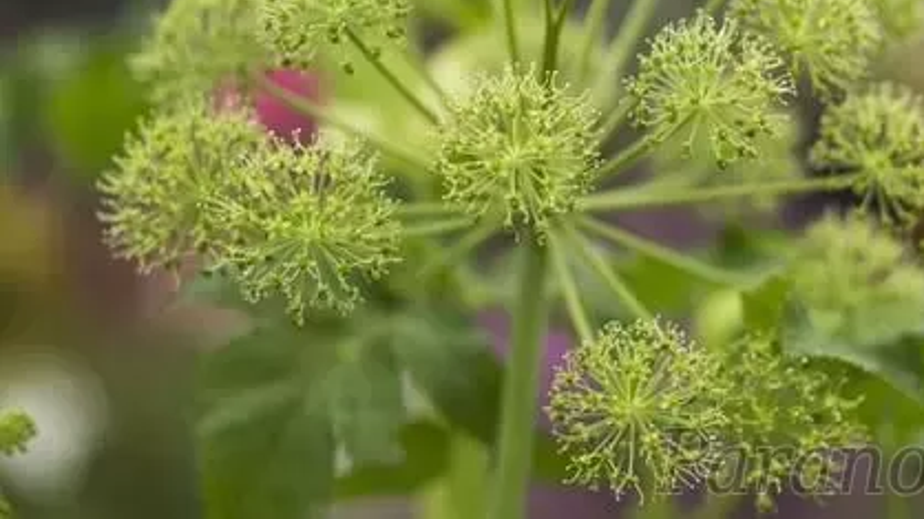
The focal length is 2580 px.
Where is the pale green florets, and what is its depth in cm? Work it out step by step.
Location: (306, 224)
Endpoints: (204, 210), (403, 237)
Size in the image = sqrt((403 - 204)**2 + (237 - 210)**2) = 201 px
Real size ~ 3.5 cm
Depth = focal length * real size / size in the image = 2580 * 3.5 / 201 = 44.9 cm
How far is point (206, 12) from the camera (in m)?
0.527
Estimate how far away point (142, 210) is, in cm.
50.1
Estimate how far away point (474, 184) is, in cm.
44.3
